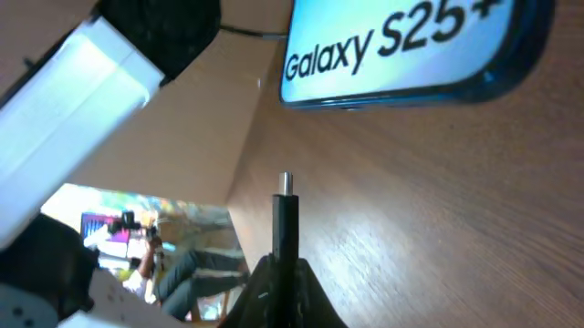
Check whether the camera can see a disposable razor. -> No
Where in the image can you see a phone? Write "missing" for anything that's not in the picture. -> column 411, row 46
